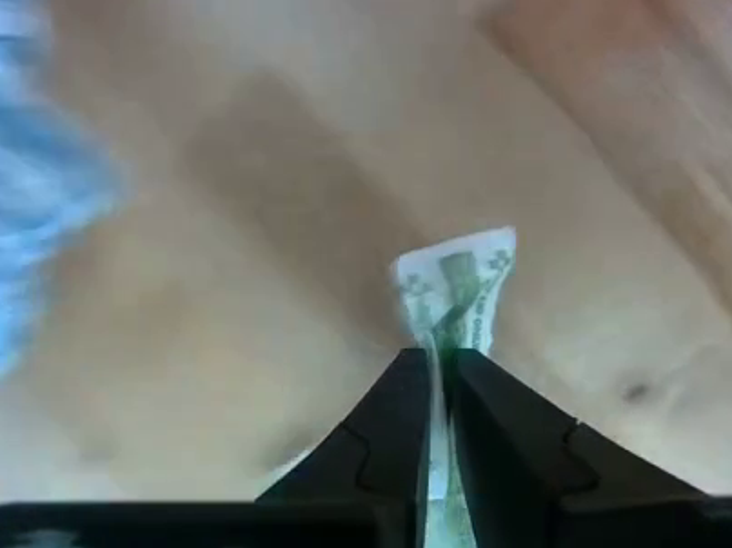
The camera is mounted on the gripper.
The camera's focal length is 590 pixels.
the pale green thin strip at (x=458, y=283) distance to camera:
0.110 m
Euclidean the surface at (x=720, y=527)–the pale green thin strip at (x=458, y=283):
0.076 m
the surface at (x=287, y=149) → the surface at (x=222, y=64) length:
0.018 m
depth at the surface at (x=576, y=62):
0.095 m
